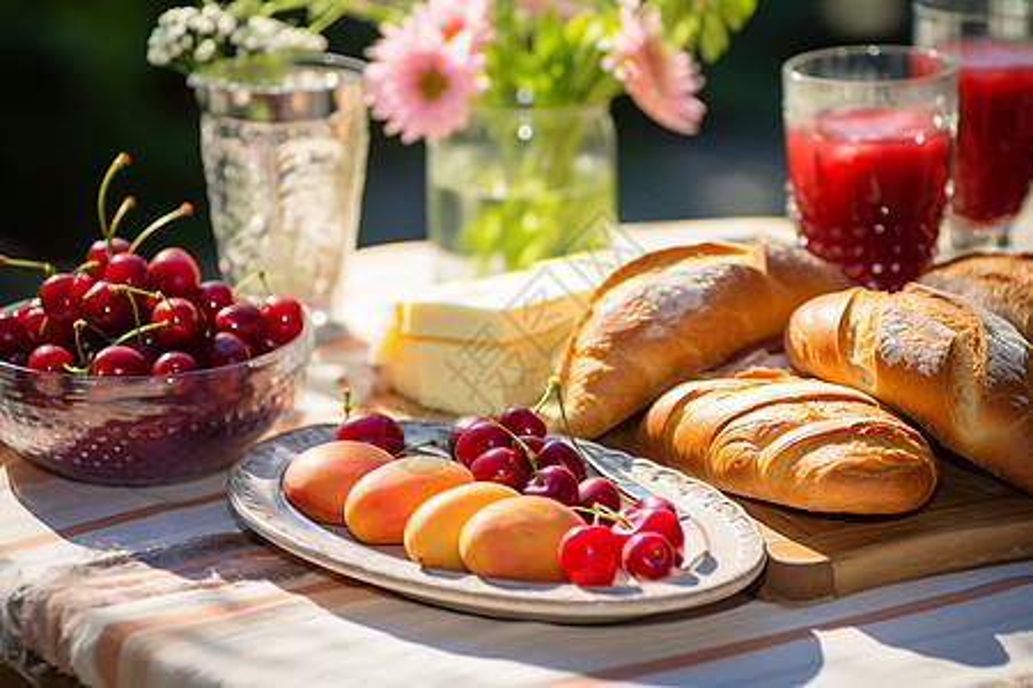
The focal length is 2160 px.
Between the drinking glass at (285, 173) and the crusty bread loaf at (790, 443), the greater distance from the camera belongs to the drinking glass.
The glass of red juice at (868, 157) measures 0.10 m across.
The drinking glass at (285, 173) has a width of 0.10 m.
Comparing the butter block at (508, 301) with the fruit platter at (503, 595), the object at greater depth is the butter block.
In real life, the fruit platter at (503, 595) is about 0.24 m long.
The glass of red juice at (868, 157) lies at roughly 1.26 m from the camera.
